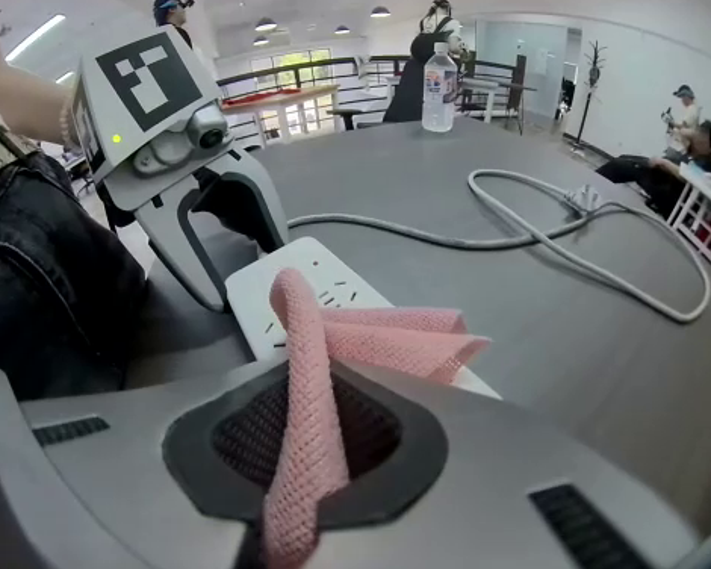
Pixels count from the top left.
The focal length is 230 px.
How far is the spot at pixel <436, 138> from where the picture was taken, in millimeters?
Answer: 435
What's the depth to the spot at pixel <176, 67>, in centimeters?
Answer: 6.9
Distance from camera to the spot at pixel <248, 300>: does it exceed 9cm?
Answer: Yes.
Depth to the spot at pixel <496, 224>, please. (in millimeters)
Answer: 239
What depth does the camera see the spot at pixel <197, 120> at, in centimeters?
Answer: 9.7
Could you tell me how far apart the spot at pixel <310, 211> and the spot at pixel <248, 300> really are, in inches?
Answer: 6.2
